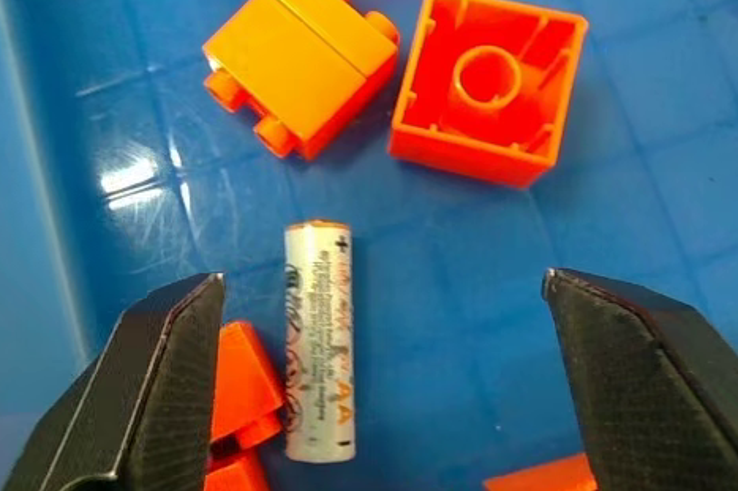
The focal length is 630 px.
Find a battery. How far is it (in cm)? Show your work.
Pixel: (318, 247)
Opposite edges: (318, 221), (321, 461)
Apparent size = √((321 - 318)² + (461 - 221)²) = 240 px
Actual size ≈ 4.9 cm
Distance = focal length · actual size / apparent size = 630 · 4.9 / 240 = 12.9 cm
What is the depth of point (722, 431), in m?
0.06
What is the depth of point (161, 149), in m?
0.15
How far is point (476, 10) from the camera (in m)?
0.12
